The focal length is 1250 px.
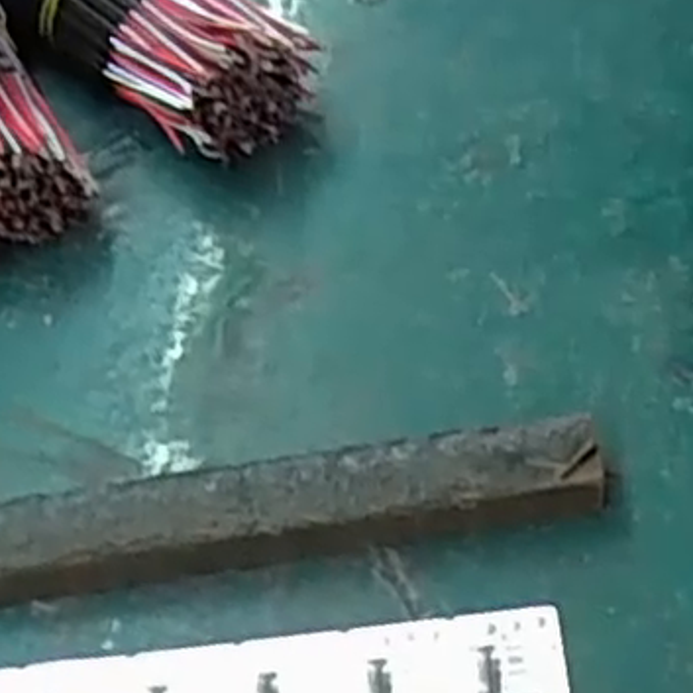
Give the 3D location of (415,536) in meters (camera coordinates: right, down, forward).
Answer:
(0.018, 0.048, 0.321)

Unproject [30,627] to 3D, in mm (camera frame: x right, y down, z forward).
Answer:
(-77, 69, 325)

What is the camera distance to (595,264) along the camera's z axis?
369 millimetres

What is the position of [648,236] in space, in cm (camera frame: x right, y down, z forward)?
(9.2, -3.3, 37.3)

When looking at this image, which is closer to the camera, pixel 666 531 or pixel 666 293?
pixel 666 531

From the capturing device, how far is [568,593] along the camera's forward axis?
0.305m

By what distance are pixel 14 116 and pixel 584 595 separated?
0.225 meters

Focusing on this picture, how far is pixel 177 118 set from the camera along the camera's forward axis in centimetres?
40.3

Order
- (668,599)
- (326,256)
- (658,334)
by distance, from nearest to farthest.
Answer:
(668,599)
(658,334)
(326,256)

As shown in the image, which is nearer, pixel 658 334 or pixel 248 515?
pixel 248 515

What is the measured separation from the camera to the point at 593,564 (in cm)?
30.9

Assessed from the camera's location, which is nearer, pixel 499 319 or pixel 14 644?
pixel 14 644

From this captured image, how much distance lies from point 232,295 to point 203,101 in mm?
65

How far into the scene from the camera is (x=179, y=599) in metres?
0.322

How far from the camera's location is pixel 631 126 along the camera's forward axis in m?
0.403

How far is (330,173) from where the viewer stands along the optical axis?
415mm

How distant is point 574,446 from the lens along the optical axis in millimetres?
312

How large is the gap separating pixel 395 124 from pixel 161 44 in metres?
0.080

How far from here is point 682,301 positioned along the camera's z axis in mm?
357

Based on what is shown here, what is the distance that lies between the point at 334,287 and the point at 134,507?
3.77 inches

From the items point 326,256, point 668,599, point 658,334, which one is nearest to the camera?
point 668,599

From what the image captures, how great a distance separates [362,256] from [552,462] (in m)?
0.106

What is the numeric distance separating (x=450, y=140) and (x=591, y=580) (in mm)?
169
